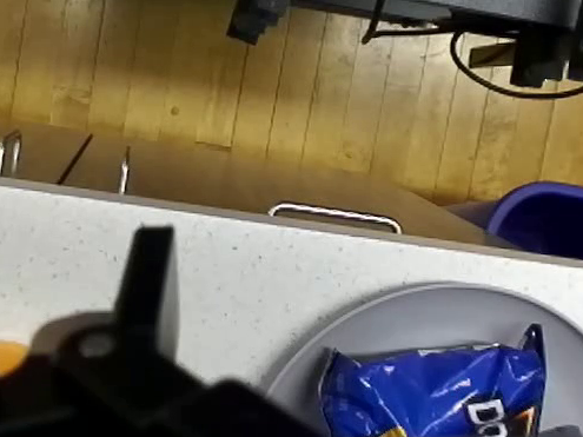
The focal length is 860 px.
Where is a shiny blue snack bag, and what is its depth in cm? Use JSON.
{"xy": [456, 391], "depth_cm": 51.4}
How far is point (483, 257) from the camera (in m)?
0.55
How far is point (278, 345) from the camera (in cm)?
53.6
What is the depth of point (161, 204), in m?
0.52
